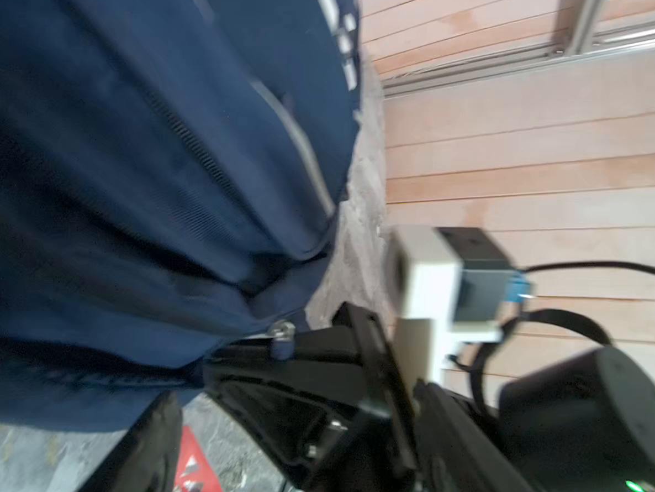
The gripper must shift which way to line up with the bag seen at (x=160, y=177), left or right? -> left
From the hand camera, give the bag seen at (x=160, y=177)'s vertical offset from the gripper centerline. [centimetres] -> Moving 3.1 cm up aligns it.
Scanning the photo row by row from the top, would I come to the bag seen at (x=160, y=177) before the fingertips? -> Yes.
